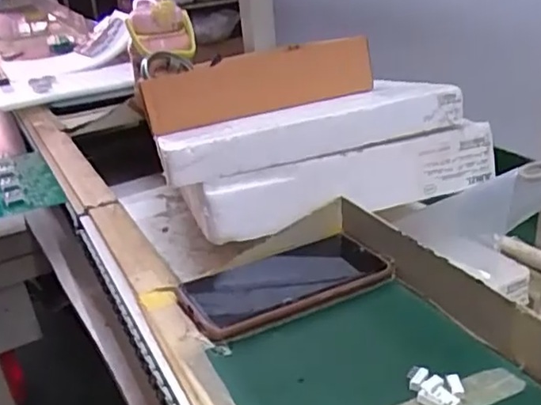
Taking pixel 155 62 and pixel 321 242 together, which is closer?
pixel 321 242

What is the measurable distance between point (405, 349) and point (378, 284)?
0.10 metres

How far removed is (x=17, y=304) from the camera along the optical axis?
1028 millimetres

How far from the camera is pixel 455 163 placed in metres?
0.59

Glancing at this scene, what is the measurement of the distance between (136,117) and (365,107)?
1.863 ft

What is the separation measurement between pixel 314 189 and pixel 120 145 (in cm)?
69.3

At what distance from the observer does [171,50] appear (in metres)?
1.06

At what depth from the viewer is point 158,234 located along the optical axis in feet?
2.46

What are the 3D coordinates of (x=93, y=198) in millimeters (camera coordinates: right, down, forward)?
(-207, -4, 704)

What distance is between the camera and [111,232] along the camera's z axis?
61.6 centimetres

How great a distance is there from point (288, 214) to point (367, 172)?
8.7 centimetres

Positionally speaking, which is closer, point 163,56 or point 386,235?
point 386,235

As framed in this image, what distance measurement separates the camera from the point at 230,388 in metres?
0.39

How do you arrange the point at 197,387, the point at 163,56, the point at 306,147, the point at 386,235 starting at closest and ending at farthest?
the point at 197,387, the point at 386,235, the point at 306,147, the point at 163,56

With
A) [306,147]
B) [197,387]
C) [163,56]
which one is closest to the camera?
[197,387]

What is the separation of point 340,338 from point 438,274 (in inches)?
3.42

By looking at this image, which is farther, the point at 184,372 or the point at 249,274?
the point at 249,274

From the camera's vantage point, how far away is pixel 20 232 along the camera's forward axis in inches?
36.54

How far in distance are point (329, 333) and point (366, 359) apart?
44 mm

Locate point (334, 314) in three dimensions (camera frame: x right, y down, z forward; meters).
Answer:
(0.049, 0.087, 0.469)

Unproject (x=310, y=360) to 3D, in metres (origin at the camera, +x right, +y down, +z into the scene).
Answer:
(0.027, 0.108, 0.412)

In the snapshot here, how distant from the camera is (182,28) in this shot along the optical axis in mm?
1106

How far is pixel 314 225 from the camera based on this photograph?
21.42 inches
